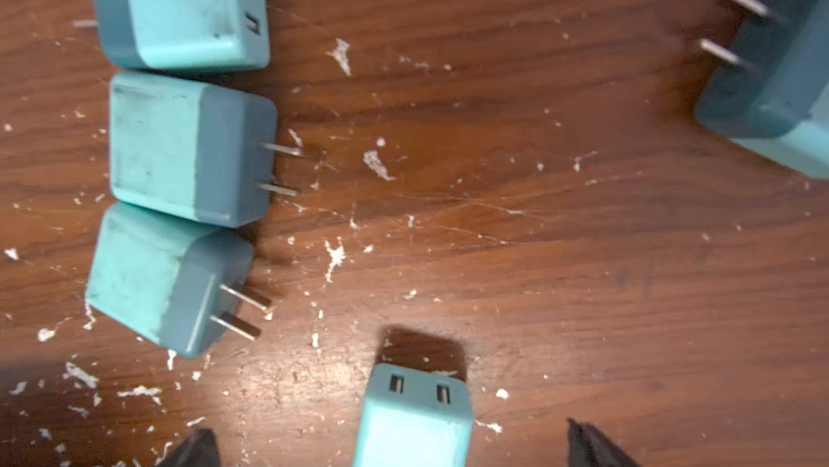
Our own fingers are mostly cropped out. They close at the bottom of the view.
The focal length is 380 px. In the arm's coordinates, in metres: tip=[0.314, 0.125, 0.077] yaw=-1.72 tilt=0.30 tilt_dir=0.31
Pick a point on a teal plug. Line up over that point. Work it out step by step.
Teal plug: pixel (417, 406)
Going straight down, the gripper lands at: (398, 334)
Gap right in the picture ≈ 0.009 m
Gap up in the picture ≈ -0.015 m
Picture right, in the arm's axes = (cos(yaw), sin(yaw)) = (cos(-1.72), sin(-1.72)) = (-0.149, -0.989)
Picture up, in the arm's axes = (-sin(yaw), cos(yaw)) = (0.989, -0.149)
Move = gap right * picture right + gap up * picture up = 0.009 * (-0.149, -0.989) + (-0.015) * (0.989, -0.149) = (-0.016, -0.007) m
Goal = tip + move = (0.314, 0.125) + (-0.016, -0.007) = (0.298, 0.118) m
Length of the move = sqrt((-0.016)^2 + (-0.007)^2) = 0.017 m
Lined up before moving (within 0.02 m)? 0.017 < 0.02, so yes
